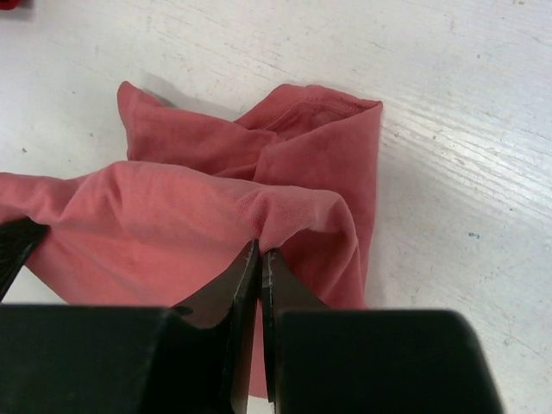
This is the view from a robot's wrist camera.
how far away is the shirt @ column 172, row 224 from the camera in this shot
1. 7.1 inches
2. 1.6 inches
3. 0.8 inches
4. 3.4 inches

1. 7.1 inches

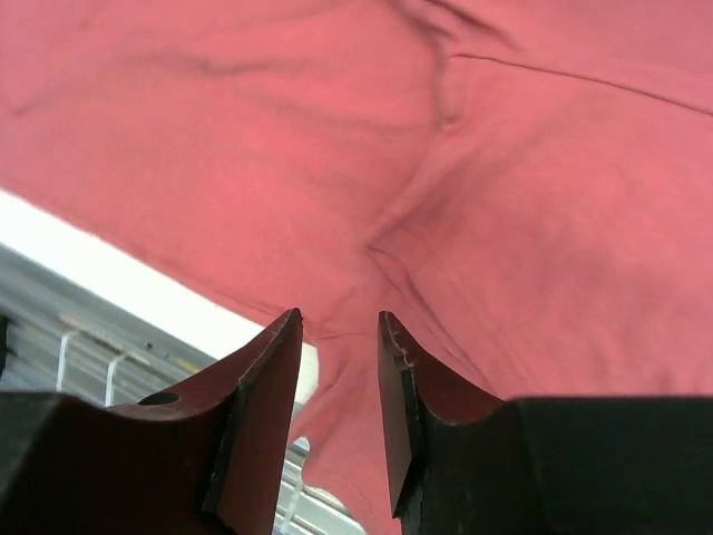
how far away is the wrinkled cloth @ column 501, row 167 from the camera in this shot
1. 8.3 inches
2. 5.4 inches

1. 8.3 inches

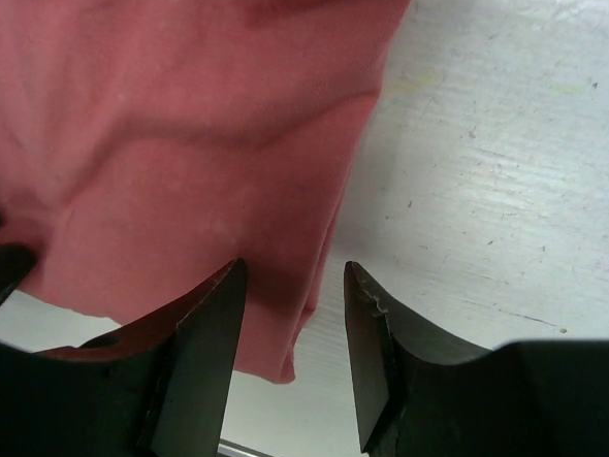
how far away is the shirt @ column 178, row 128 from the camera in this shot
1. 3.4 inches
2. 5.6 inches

2. 5.6 inches

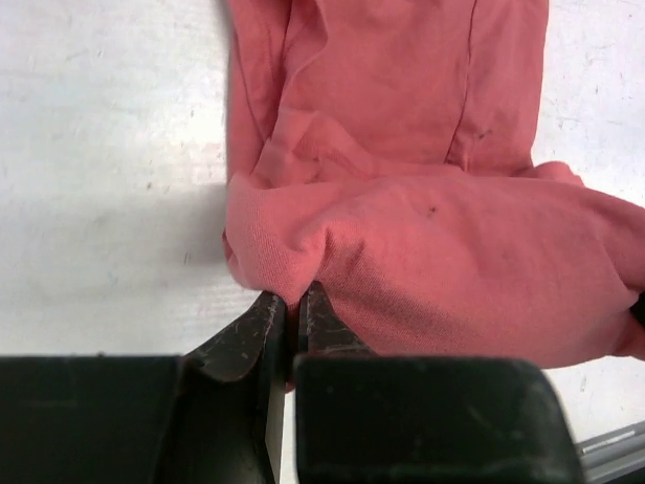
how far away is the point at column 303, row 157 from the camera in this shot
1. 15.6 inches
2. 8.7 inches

2. 8.7 inches

